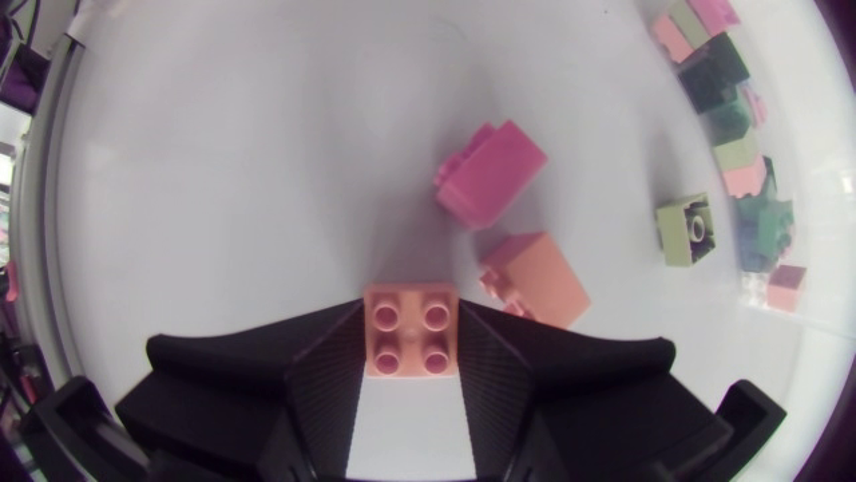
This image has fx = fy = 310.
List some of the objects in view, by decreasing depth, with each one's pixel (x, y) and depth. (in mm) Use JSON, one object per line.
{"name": "magenta toy brick", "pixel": [411, 330], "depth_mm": 95}
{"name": "magenta toy brick", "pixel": [478, 184], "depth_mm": 89}

